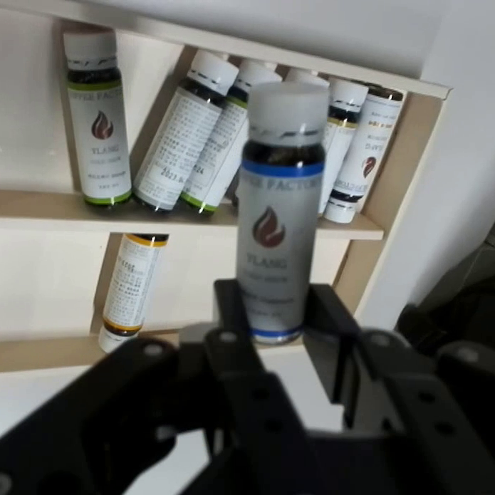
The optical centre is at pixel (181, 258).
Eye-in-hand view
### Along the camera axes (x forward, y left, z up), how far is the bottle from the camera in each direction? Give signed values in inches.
[5.7, -1.0, 0.6]

